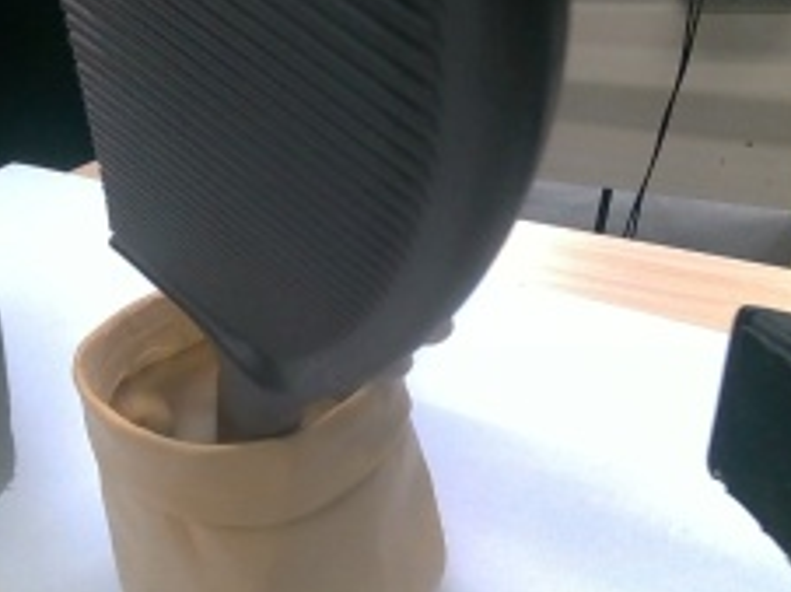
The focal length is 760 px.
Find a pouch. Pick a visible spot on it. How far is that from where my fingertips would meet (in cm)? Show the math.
Where the fingertips would meet: at (349, 330), depth ≈ 11.2 cm
Pouch: at (264, 551), depth ≈ 15.2 cm
Ahead = object depth - fingertip depth = 15.2 - 11.2 = 4.0 cm
Right of the fingertips ≈ -1.4 cm
Down from the fingertips ≈ 4.7 cm
Total distance = sqrt(ahead^2 + right^2 + down^2) = sqrt(4.0^2 + (-1.4)^2 + 4.7^2) = 6.3 cm
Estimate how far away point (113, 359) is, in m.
0.192
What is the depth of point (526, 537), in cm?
21.4
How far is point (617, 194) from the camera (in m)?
1.474
